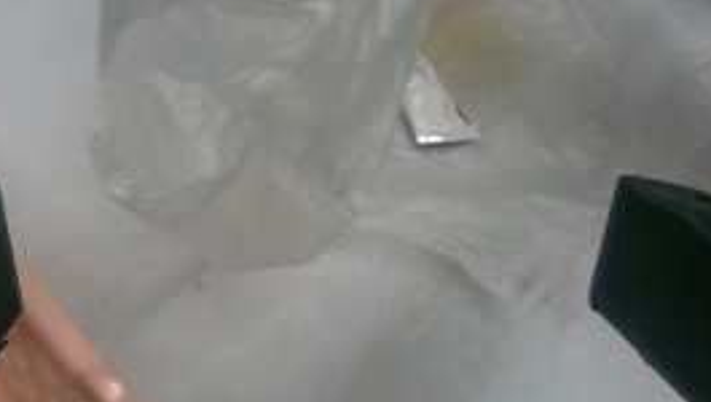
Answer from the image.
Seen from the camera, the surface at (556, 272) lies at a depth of 25.8 centimetres.
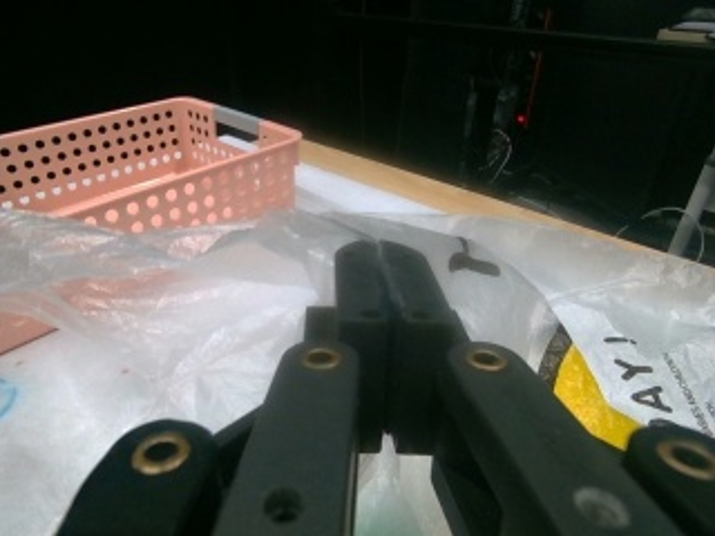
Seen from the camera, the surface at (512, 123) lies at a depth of 190.5 centimetres.
